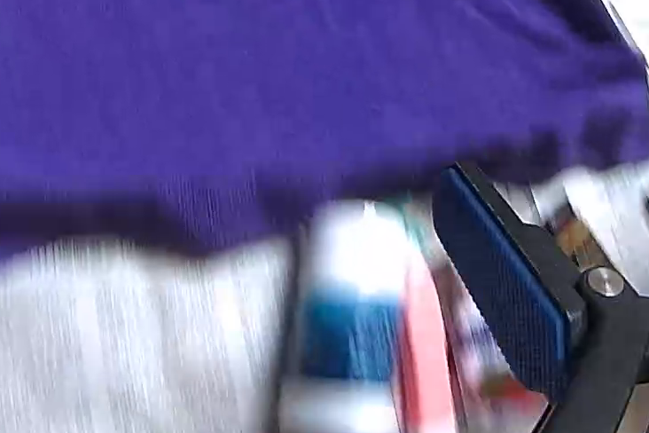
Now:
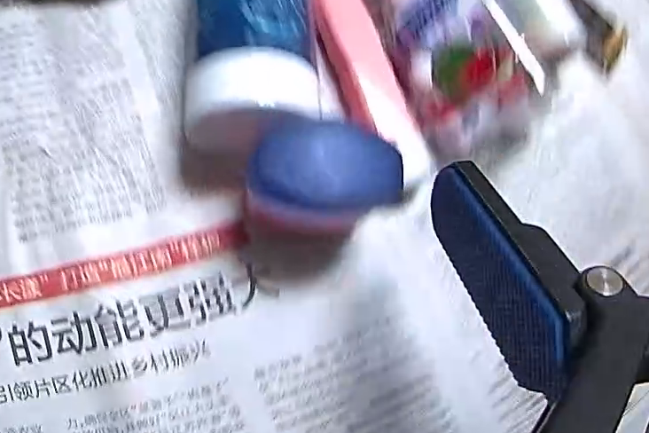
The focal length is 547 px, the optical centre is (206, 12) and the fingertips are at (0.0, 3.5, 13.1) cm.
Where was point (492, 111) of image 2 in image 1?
[515, 415]
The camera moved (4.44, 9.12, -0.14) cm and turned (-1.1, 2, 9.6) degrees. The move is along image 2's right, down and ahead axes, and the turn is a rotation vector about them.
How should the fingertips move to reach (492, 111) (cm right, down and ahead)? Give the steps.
Match in image 1: (515, 415)
Lens distortion: too large to triangulate
Depth by eye ≈ 13.8 cm
Right of the camera ≈ 8.1 cm
Down from the camera ≈ 2.8 cm
Offset = (right, down, depth) - fingertips = (8.1, 2.8, 13.8) - (0.0, 3.5, 13.1) = (8.1, -0.7, 0.7) cm
Between the fingers? no
